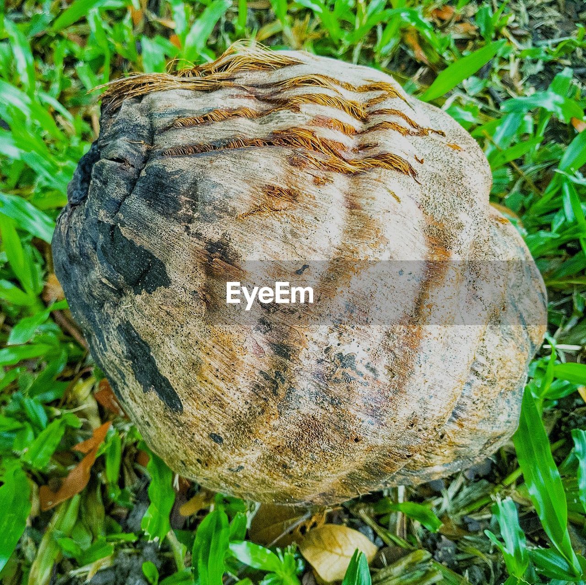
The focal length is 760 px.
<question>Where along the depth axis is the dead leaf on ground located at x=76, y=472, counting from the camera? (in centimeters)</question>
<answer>36.2</answer>
